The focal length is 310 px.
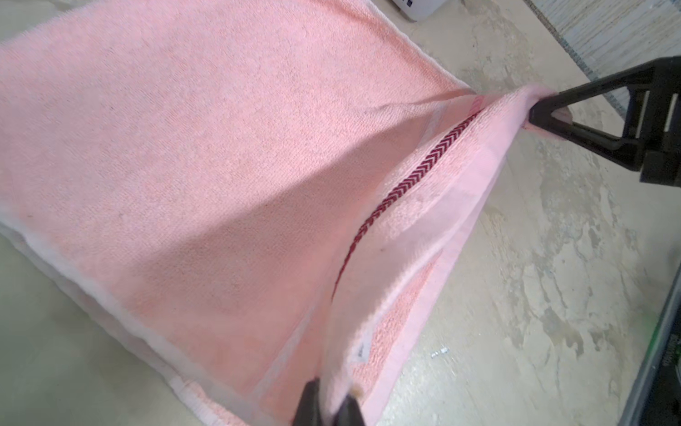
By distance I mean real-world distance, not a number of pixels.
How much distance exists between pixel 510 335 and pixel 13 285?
346 millimetres

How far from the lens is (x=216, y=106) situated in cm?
23.2

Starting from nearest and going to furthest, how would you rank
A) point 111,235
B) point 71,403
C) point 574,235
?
point 71,403 → point 111,235 → point 574,235

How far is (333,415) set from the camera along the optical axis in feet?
0.267

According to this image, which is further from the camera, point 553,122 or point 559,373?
point 559,373

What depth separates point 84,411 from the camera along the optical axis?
160 mm

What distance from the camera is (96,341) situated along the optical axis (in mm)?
169

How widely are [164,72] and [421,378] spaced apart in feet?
0.950

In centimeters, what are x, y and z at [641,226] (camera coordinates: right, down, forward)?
(36.8, 1.4, 39.1)

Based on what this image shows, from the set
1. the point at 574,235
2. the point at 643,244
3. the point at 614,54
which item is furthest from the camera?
the point at 614,54

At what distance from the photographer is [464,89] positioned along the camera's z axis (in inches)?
13.70

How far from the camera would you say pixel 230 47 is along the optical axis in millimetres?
253

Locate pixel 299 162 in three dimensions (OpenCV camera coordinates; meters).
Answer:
(-0.034, -0.039, 0.244)

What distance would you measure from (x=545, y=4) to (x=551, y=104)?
412mm

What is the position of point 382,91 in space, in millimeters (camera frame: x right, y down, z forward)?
(42, -115, 302)

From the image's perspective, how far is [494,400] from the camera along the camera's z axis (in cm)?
24.8

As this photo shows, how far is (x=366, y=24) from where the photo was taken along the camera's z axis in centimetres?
32.6

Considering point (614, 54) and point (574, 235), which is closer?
point (574, 235)

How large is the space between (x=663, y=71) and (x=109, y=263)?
0.350m

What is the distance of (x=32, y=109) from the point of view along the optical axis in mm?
186

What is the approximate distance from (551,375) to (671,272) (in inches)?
9.66

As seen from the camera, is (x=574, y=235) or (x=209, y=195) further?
(x=574, y=235)

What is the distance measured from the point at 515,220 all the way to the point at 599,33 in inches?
15.50
